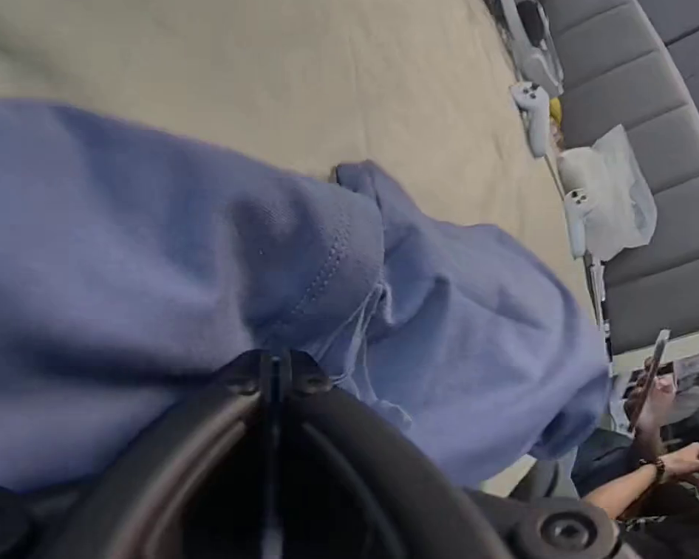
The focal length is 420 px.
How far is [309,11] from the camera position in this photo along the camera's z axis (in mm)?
193

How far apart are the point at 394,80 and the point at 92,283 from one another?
235 mm

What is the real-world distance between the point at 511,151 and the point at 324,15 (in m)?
0.337

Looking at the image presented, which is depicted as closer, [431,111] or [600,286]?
[431,111]

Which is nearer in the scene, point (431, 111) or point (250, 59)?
point (250, 59)

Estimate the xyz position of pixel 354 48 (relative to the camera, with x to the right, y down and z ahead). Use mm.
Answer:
(6, -135, 222)

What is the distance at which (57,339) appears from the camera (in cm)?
7.7

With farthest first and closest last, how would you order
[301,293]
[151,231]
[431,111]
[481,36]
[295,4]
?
[481,36]
[431,111]
[295,4]
[301,293]
[151,231]

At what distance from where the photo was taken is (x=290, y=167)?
0.519 ft

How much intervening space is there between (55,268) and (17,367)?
0.082ft

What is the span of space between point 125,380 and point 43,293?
3.0 cm

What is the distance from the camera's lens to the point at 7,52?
74 millimetres

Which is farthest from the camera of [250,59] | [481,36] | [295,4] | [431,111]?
[481,36]

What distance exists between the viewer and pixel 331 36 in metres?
0.205

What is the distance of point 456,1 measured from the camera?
1.659 feet

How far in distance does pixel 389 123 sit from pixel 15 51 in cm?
19.7

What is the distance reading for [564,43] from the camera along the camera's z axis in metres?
0.881

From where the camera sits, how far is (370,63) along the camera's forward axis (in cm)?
23.4

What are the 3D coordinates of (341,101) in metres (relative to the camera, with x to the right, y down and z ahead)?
(-0.003, -0.089, 0.198)

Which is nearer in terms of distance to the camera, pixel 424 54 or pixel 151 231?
pixel 151 231

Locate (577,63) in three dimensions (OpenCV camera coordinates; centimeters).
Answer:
(59.6, -49.4, 86.5)

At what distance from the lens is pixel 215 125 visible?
131mm

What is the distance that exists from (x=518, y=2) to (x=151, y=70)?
926mm
